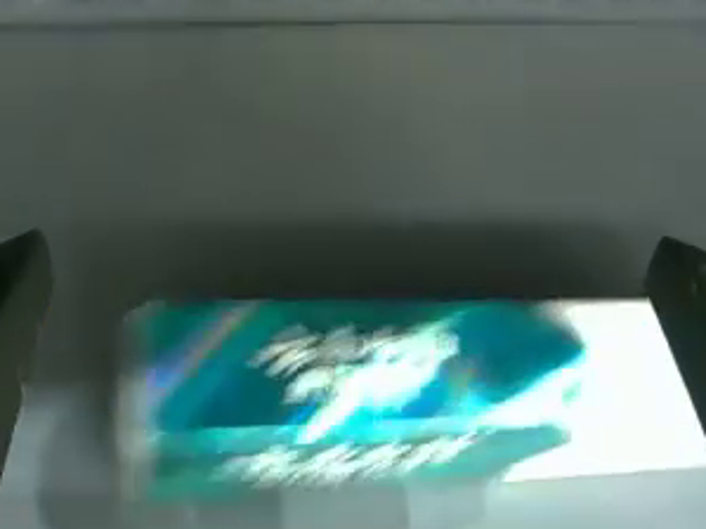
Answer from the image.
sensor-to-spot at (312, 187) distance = 11.9 inches
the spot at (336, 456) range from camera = 8.2 inches
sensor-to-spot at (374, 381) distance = 7.9 inches
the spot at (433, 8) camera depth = 14.7 inches
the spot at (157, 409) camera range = 7.3 inches
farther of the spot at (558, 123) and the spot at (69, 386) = the spot at (558, 123)
